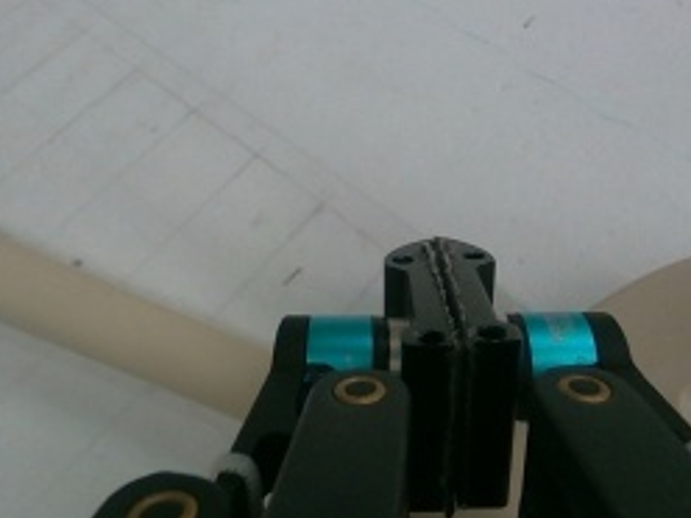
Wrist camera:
The camera is separated from the spot at pixel (93, 126) by 13.9 centimeters.
The depth of the spot at pixel (385, 210) is 12.7 centimeters.
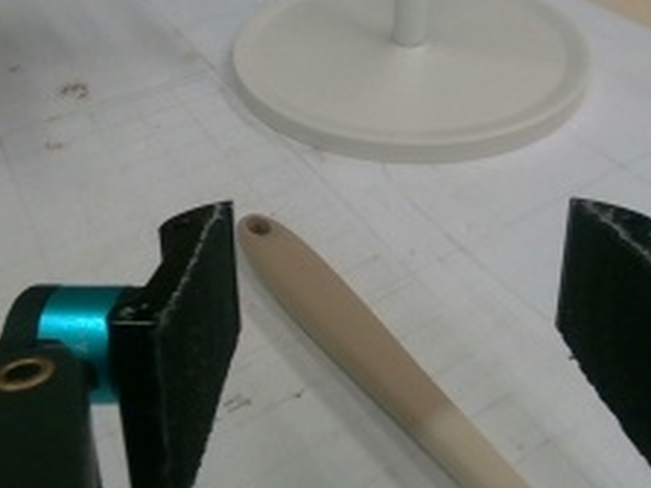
The camera is separated from the spot at pixel (322, 226) by 27.6 centimeters.
The depth of the handle near (375, 357) is 21.2 centimeters.
